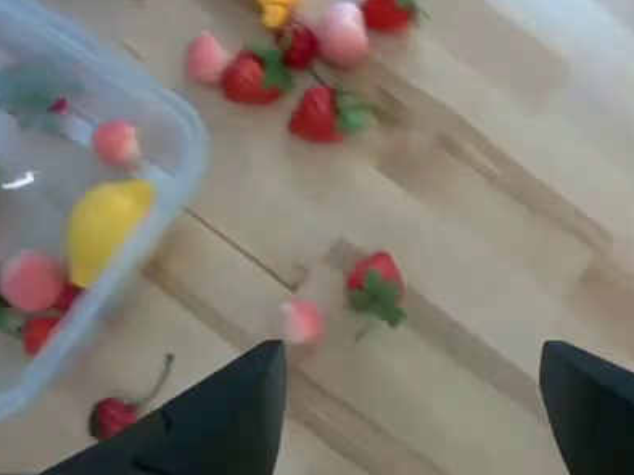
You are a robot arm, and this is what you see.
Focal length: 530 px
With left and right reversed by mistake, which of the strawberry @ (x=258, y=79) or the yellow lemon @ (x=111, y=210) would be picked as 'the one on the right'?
The yellow lemon.

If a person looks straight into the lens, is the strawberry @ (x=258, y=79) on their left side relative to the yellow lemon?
Yes.

